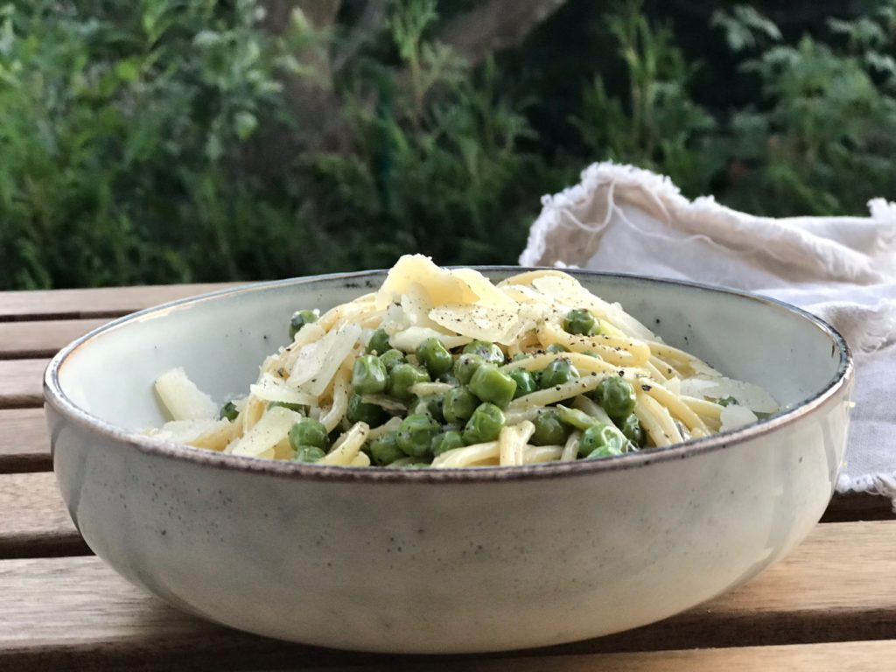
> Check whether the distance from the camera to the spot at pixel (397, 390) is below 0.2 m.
No.
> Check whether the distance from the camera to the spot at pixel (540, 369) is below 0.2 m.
No.
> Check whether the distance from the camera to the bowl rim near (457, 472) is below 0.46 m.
Yes.
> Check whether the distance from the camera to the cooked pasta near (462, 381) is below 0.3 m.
No.
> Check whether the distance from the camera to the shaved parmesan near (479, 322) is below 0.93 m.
Yes.
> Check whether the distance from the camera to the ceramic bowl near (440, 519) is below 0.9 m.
Yes.
